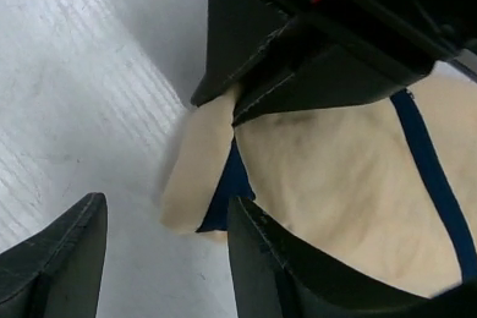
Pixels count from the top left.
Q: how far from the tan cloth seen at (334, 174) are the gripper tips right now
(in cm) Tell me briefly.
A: The tan cloth seen at (334, 174) lies roughly 8.9 centimeters from the fingertips.
